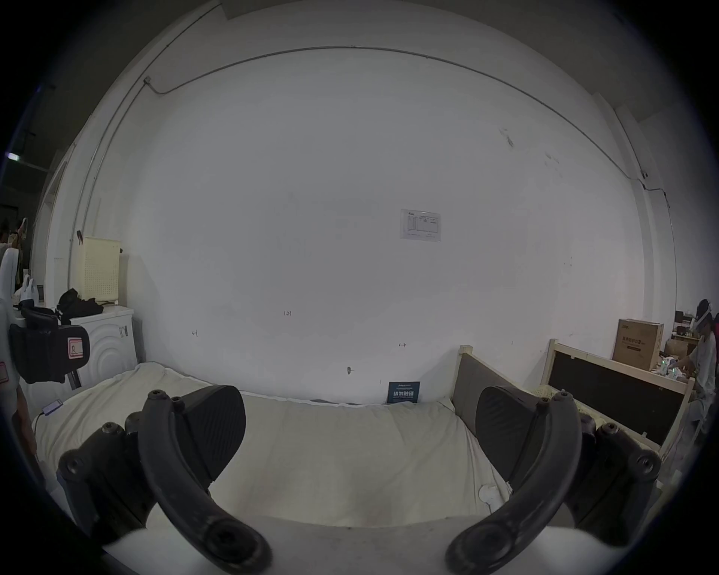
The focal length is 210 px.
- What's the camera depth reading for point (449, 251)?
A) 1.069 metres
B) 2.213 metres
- A
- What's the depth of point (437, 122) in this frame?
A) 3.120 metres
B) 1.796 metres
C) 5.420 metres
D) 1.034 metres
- D
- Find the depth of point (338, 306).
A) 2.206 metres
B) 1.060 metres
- B
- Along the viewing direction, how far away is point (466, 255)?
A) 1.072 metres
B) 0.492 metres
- A
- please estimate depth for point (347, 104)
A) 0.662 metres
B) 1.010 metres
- B
